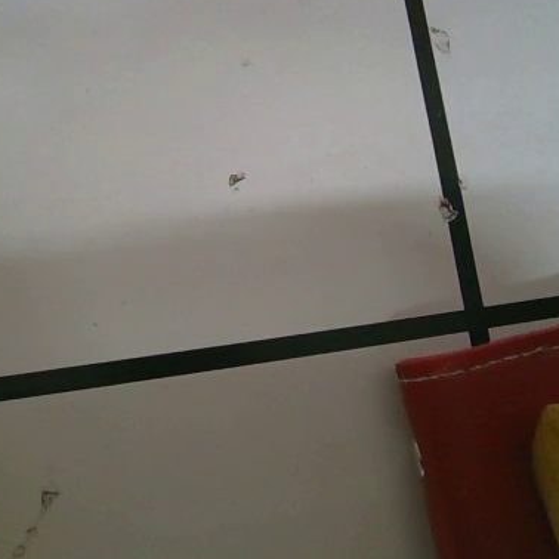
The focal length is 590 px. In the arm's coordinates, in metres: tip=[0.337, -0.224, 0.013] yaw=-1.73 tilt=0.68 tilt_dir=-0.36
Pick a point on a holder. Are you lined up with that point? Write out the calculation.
Holder: pixel (506, 439)
Where the gripper would land if lowered straight down: (239, 426)
Offset right in the image ≈ 0.044 m
Offset up in the image ≈ -0.002 m
Image right, in the arm's axes = (cos(yaw), sin(yaw)) = (cos(-1.73), sin(-1.73)) = (-0.159, -0.987)
Image up, in the arm's axes = (-sin(yaw), cos(yaw)) = (0.987, -0.159)
Move = offset right × image right + offset up × image up = 0.044 × (-0.159, -0.987) + (-0.002) × (0.987, -0.159) = (-0.009, -0.043) m
New position = tip + move = (0.337, -0.224) + (-0.009, -0.043) = (0.328, -0.267) m
Length of the move = √((-0.009)² + (-0.043)²) = 0.044 m
Lined up (within 0.02 m)? 0.044 ≥ 0.02, so no
